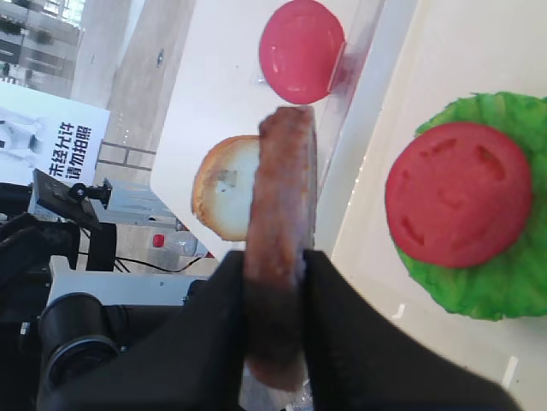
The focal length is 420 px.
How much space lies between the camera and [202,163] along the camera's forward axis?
33.8 centimetres

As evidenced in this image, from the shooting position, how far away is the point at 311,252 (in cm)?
11.5

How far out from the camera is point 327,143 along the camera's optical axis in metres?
0.367

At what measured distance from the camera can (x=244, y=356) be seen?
108 mm

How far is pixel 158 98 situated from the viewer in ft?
12.279

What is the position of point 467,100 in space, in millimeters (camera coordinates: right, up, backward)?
(109, 52, -239)

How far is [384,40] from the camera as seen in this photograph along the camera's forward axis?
0.313 m

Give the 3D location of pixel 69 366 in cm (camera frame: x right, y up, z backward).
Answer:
(-17.9, -15.2, -36.6)

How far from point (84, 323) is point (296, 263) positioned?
0.369 metres

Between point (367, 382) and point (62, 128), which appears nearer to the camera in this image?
point (367, 382)

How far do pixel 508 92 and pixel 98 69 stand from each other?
5.301 metres

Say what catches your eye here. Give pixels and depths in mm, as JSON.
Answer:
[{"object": "dark brown grainy round patty", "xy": [278, 230], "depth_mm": 99}]

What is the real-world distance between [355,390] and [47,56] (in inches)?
209.43

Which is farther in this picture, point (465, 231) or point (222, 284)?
point (465, 231)

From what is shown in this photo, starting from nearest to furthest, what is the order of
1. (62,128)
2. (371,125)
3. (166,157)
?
(371,125) < (166,157) < (62,128)

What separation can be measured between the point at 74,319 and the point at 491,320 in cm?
36.2

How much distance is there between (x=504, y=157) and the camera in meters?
0.210

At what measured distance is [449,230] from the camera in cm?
22.6
